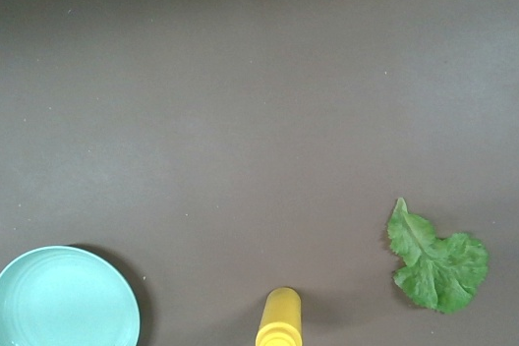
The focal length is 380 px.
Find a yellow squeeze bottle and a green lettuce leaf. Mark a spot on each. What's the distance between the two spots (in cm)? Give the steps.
Yellow squeeze bottle: at (278, 340), depth ≈ 37.4 cm
Green lettuce leaf: at (441, 275), depth ≈ 51.2 cm
Gap in the image plane ≈ 21.7 cm
Depth gap = 51.2 - 37.4 = 13.8 cm
Total distance = sqrt(gap in the image plane^2 + depth gap^2) = sqrt(21.7^2 + 13.8^2) = 25.7 cm
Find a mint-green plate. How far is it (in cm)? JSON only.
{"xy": [64, 313], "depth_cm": 51.7}
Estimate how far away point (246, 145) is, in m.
0.496
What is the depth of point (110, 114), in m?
0.490
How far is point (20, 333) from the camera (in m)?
0.516
